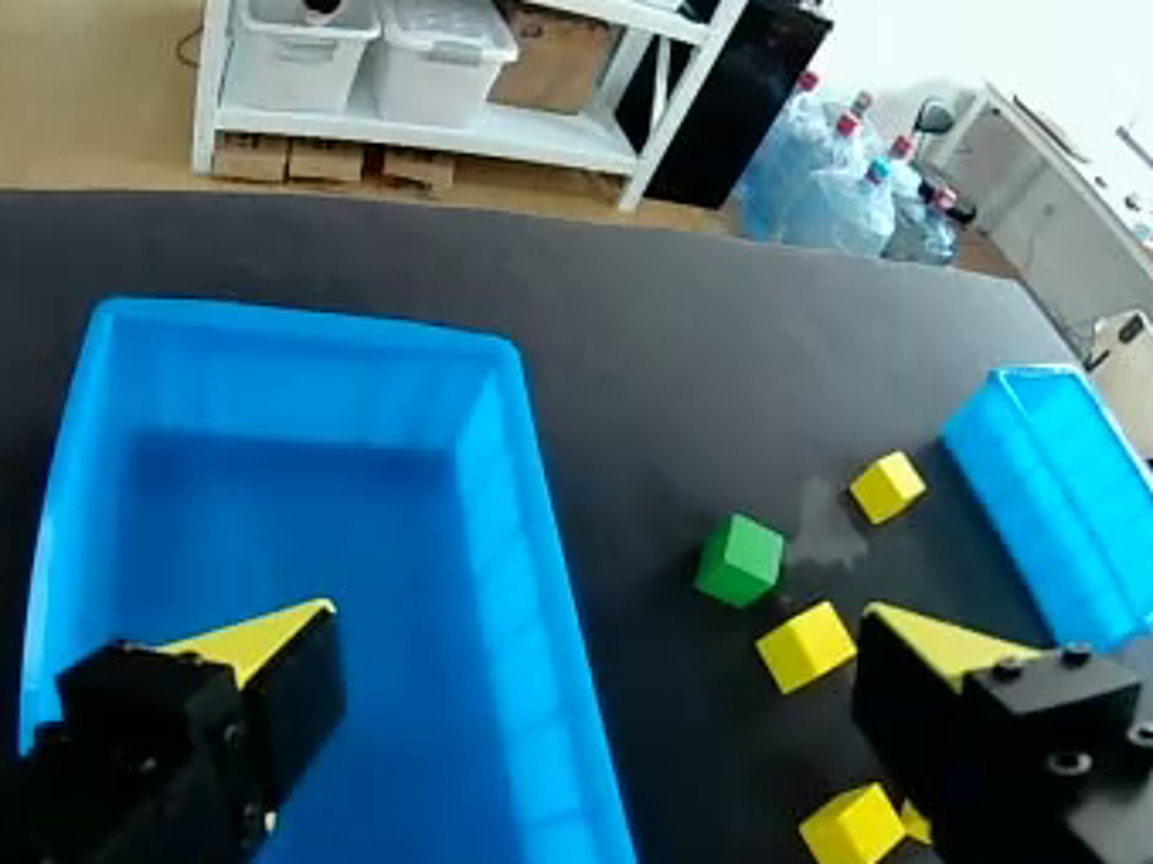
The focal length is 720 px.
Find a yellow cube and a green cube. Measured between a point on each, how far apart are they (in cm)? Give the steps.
Yellow cube: at (811, 644), depth ≈ 29.8 cm
Green cube: at (743, 559), depth ≈ 31.8 cm
Gap across the image ≈ 4.8 cm
Depth gap = 31.8 − 29.8 = 2.0 cm
Distance = √(gap across the image² + depth gap²) = √(4.8² + 2.0²) = 5.2 cm
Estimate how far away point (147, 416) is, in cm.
25.7
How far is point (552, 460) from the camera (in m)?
0.349
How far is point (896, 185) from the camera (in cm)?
179.9
